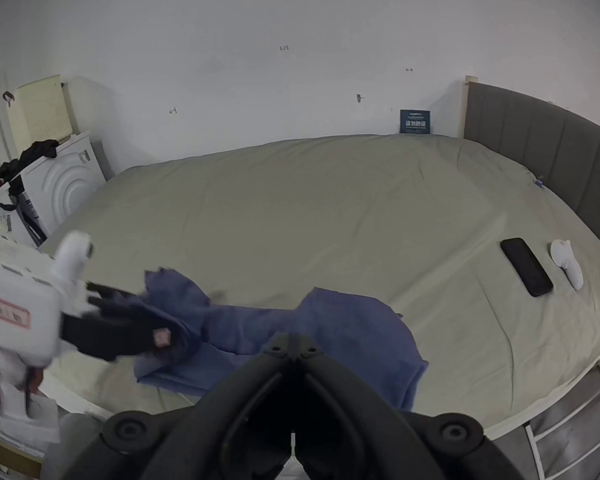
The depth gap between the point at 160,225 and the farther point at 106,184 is 42.5cm.
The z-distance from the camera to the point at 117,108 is 97.8cm.
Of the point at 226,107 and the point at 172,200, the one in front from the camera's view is the point at 172,200.
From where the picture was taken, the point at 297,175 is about 71.1cm away.
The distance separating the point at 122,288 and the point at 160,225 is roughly 22.9cm.
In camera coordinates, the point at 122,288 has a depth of 40.1cm.
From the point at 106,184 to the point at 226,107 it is 79.9cm.
